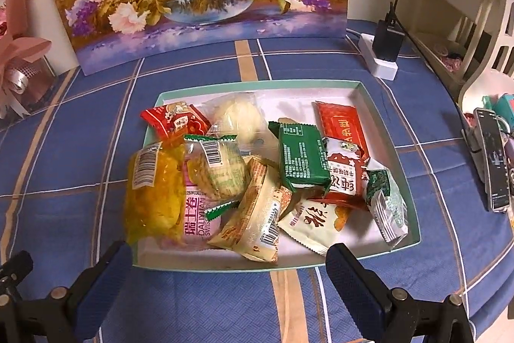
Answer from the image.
Q: Which is nearer the right edge of the frame, the yellow packet seen at column 154, row 208 or the charger block seen at column 382, row 69?
A: the charger block
Q: Which side of the yellow packet seen at column 154, row 208 needs a block so the charger block seen at column 382, row 69 can't slide sideways into it, right or left, from the camera's view?
A: right
Q: Does the yellow packet seen at column 154, row 208 fail to be farther from the lens than the charger block seen at column 382, row 69?
A: yes
